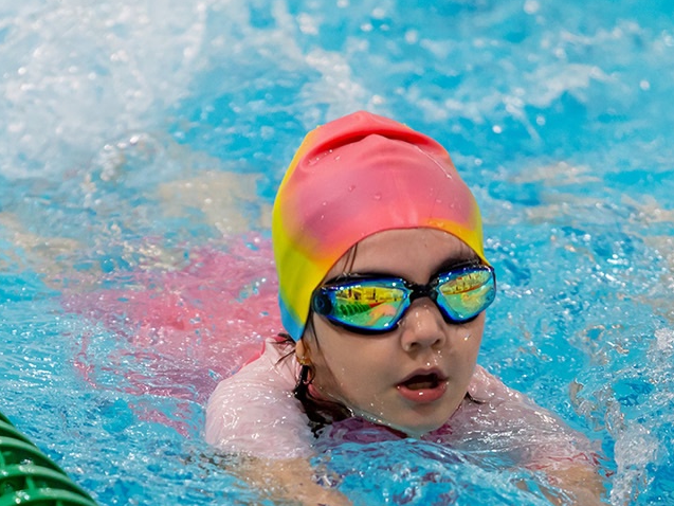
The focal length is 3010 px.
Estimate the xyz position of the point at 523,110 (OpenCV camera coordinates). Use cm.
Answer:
(65, -50, 1055)

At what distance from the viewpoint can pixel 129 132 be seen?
969 centimetres

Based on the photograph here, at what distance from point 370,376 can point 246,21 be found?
4.95 metres

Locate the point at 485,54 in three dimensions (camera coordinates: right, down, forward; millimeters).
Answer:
(543, -727, 11078)

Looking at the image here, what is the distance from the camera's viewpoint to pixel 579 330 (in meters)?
7.88

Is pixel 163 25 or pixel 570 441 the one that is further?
pixel 163 25

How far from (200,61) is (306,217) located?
4238 millimetres

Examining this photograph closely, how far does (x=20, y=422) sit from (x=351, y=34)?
4832 millimetres

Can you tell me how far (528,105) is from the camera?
34.8 ft

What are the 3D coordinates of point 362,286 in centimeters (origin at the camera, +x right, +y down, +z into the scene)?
(5, 7, 590)

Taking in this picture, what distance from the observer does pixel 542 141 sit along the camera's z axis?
10285 mm

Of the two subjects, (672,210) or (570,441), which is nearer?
(570,441)

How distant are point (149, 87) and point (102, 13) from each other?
2.14 ft

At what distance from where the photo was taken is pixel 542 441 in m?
6.63

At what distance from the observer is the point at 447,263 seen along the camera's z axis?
605 cm

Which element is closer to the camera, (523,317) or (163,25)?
(523,317)

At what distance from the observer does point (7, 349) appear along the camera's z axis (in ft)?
23.9

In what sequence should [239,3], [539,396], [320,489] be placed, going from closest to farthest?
[320,489] → [539,396] → [239,3]

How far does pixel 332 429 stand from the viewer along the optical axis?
6546 mm

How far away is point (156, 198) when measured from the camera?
9.01 m

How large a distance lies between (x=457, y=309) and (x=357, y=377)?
31 centimetres

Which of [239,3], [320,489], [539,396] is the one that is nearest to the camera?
[320,489]

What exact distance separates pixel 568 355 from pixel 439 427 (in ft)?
4.12
